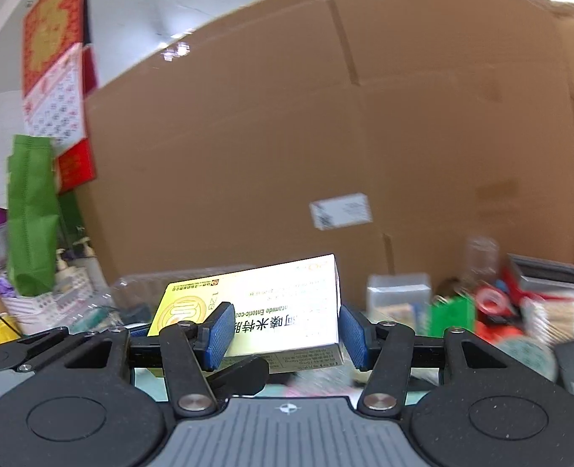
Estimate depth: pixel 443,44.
Its depth is about 32.4 cm.
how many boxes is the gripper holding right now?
just one
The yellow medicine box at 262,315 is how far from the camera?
14.6 cm from the camera.
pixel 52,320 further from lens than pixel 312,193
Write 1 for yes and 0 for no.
1
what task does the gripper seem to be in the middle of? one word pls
picking
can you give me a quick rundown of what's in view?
A black gripper with blue pads on its fingers is holding a small yellow and white box with printed text. Behind it is a cluttered, blurry spread of small items in front of a large brown cardboard panel. A red calendar-like hanging and a green bag are off to the left.
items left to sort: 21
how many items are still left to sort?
21 items
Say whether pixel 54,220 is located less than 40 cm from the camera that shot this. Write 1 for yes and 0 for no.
0
